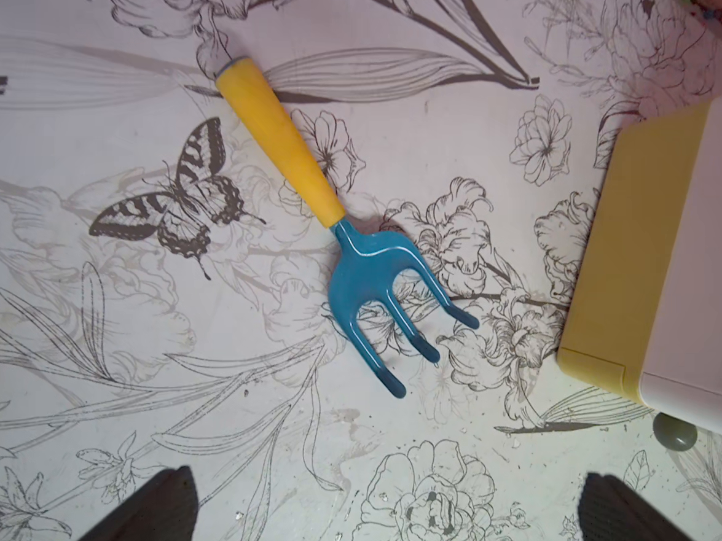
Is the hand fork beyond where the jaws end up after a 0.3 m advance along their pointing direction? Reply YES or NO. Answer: NO.
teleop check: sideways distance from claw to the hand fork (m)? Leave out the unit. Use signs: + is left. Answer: +0.008
